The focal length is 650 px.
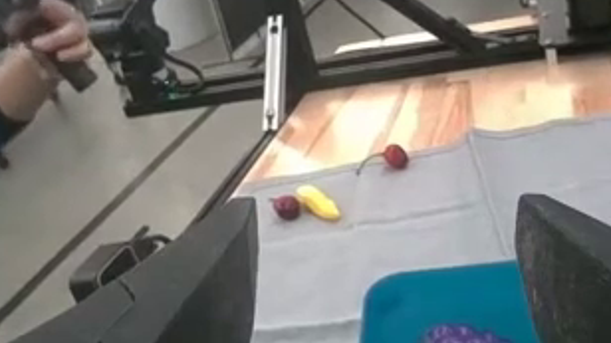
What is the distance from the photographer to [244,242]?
93mm

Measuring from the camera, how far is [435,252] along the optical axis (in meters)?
0.465

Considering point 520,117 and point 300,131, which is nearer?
point 520,117

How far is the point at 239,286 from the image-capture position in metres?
0.091

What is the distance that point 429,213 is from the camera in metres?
0.511

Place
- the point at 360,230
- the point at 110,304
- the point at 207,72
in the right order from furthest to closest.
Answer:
the point at 207,72 > the point at 360,230 > the point at 110,304

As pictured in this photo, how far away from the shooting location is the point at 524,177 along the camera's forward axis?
516mm

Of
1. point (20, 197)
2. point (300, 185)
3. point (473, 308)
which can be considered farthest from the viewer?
point (20, 197)

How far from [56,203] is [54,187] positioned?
0.657 ft

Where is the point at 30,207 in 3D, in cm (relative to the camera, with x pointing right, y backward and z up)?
(-120.6, -289.1, -15.2)

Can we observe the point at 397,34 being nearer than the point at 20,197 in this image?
Yes

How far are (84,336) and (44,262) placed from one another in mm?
2537

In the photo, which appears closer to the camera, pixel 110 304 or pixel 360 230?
pixel 110 304

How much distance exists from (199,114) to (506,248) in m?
0.537

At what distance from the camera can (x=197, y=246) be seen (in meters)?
0.087

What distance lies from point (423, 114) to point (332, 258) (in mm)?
253

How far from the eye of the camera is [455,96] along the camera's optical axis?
2.310 feet

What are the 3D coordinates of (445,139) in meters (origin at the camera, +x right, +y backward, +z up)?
(0.135, -0.619, 0.031)

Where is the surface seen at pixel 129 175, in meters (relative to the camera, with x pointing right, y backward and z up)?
(-0.781, -2.912, -0.013)

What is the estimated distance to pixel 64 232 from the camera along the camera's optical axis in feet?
8.453

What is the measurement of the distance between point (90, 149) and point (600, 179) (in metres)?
3.190

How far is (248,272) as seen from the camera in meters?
0.097

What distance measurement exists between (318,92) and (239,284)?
75.2 cm
